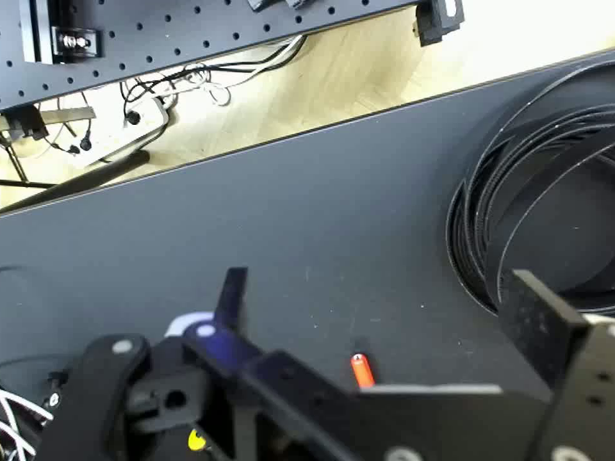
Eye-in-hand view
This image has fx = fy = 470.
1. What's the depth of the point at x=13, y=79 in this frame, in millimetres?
478 mm
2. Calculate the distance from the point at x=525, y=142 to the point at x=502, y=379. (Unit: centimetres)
27.3 cm
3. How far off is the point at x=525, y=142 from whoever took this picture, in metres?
0.411 m
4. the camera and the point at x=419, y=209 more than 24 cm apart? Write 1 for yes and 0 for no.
1
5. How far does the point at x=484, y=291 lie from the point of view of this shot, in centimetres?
45.5 cm
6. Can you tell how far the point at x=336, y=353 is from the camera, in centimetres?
54.8 cm
